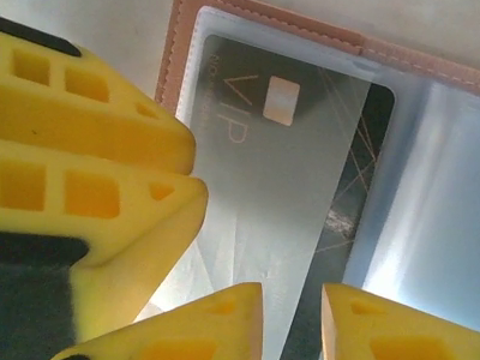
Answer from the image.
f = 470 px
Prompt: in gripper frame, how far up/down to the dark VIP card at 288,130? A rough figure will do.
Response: Up by 2 cm.

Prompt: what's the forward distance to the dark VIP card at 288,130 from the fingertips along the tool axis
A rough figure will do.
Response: ~4 cm.

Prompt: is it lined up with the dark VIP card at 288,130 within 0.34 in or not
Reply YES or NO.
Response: NO.

